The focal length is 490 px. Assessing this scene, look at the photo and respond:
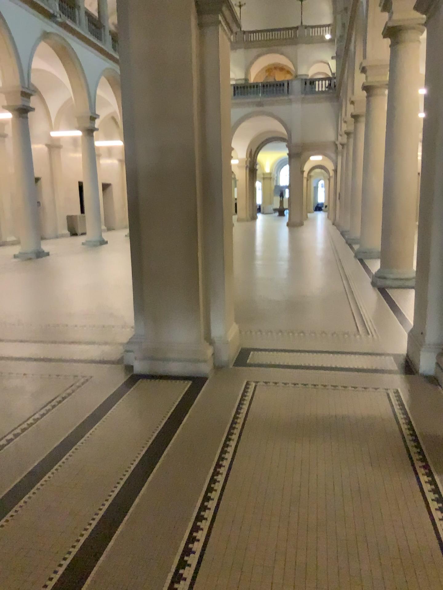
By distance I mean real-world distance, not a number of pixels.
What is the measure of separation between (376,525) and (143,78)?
3.61 m

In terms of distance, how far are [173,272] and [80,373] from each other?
4.04 feet

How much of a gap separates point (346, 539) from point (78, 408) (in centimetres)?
221

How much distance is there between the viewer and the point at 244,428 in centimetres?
331

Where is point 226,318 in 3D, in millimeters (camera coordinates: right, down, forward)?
(53, 280, 4664)

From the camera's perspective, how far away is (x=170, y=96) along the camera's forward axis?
13.4ft

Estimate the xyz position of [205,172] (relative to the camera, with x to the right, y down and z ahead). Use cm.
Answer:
(-13, -100, 427)

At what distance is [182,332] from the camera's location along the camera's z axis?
439 cm

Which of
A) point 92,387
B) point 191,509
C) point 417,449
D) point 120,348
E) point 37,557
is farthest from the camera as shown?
point 120,348

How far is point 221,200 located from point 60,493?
111 inches

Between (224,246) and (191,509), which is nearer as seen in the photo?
(191,509)

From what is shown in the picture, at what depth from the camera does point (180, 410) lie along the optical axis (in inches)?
143

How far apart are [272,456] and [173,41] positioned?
3.30 meters

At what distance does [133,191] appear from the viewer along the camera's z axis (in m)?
4.27

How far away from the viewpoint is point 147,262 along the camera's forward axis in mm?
4340

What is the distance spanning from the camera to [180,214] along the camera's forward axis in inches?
167

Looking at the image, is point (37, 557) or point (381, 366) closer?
point (37, 557)

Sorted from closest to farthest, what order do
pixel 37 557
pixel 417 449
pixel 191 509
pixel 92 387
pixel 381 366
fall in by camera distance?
pixel 37 557, pixel 191 509, pixel 417 449, pixel 92 387, pixel 381 366

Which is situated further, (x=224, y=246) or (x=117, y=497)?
(x=224, y=246)

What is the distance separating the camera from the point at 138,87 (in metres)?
4.09

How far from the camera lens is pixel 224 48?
14.4 feet

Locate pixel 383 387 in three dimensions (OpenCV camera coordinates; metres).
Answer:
(1.31, 0.80, 3.97)

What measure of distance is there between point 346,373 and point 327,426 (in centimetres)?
106
